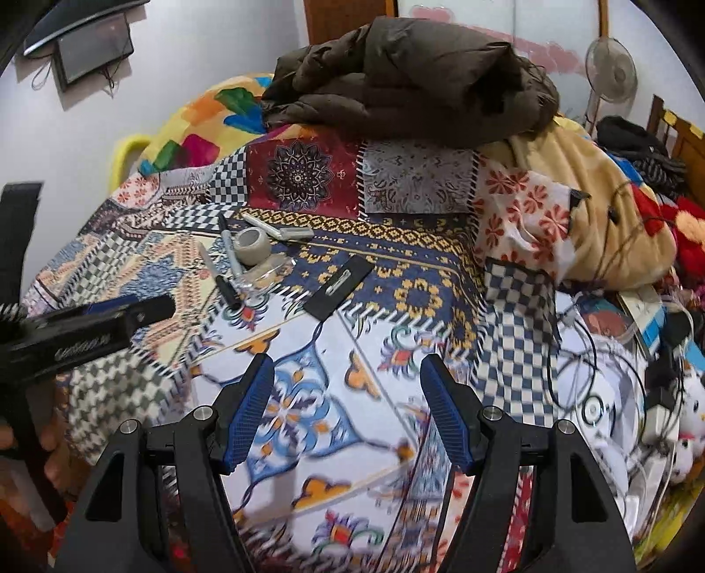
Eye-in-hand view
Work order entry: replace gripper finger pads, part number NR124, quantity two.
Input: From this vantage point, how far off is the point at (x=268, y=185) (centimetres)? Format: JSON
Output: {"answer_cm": 40.4}
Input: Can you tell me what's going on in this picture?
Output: A gripper with blue-padded jaws reaches over a bed with a colorful patchwork-patterned cover, where tape and a few small items lie, with bunched-up bedding behind and a clutter of cables to the right.
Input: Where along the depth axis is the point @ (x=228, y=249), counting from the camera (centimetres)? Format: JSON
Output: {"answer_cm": 28.0}
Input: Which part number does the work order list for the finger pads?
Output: NR124
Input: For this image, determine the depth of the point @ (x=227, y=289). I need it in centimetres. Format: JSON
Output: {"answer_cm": 25.4}
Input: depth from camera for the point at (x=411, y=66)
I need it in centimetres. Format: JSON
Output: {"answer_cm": 20.0}
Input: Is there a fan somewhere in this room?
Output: Yes, there is.
